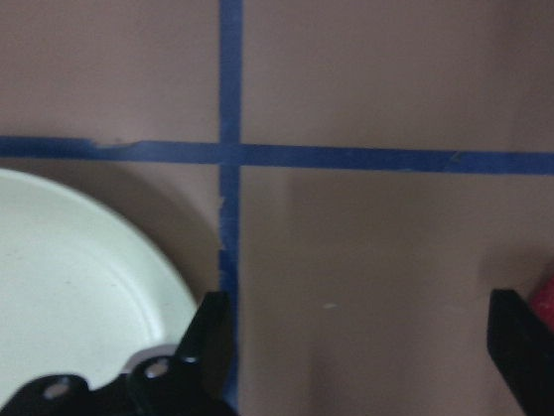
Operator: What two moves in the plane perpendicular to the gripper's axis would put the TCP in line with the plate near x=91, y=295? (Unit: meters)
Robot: Left: 0.125 meters; down: 0.021 meters.
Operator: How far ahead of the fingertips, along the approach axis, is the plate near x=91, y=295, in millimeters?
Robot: 57 millimeters.
